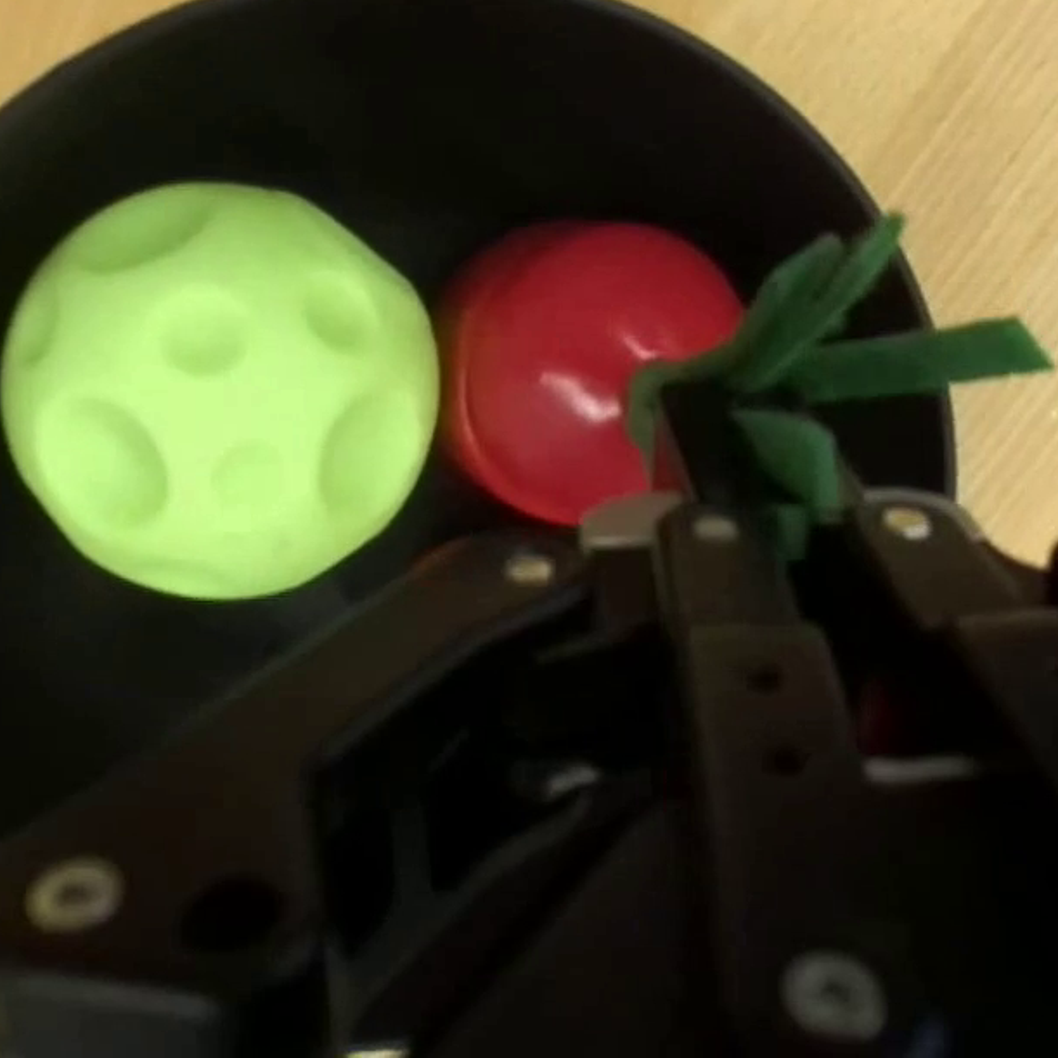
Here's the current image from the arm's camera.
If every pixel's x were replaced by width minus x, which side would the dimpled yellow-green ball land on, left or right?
Right.
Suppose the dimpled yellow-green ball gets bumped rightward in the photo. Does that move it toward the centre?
Yes.
